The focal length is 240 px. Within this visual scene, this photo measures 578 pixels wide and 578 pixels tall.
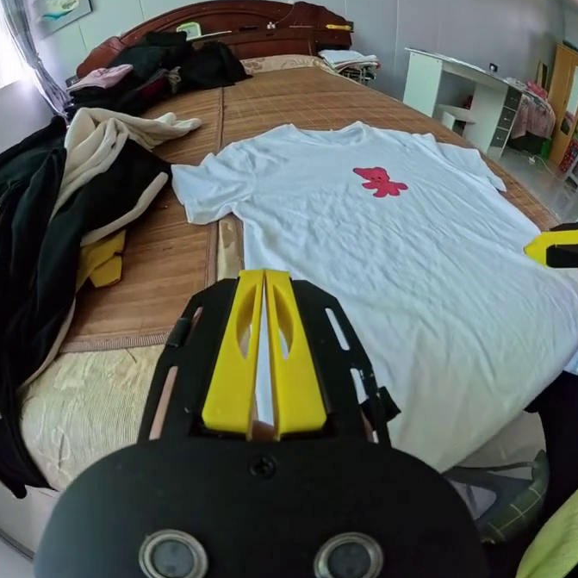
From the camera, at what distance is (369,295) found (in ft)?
1.005

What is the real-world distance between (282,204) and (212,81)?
1450 mm

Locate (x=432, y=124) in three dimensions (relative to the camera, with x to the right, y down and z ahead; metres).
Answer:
(0.585, -0.627, 0.731)

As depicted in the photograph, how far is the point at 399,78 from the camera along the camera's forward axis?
5.932 feet

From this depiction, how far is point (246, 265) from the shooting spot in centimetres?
33.6

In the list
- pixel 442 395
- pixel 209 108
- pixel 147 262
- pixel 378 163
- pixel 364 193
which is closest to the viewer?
pixel 442 395

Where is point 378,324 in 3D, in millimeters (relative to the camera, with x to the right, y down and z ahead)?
(104, 41, 273)

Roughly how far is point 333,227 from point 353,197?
0.343 ft

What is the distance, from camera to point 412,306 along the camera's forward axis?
0.288 m

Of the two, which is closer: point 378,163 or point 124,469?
point 124,469

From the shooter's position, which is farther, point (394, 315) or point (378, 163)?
point (378, 163)

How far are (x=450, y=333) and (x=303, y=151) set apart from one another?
0.520 m

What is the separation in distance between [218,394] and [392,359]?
0.219m

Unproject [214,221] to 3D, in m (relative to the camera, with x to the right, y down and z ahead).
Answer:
(-0.131, -0.119, 0.408)

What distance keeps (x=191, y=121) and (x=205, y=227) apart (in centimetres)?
56.5

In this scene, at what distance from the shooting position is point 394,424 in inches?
7.68

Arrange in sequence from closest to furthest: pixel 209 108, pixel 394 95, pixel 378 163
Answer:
pixel 378 163 → pixel 209 108 → pixel 394 95

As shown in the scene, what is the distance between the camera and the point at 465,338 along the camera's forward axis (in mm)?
246

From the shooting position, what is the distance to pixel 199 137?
25.58 inches

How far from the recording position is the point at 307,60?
57.96 inches

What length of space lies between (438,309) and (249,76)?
76.74 inches

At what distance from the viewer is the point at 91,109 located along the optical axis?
359mm

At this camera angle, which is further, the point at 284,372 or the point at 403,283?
the point at 403,283
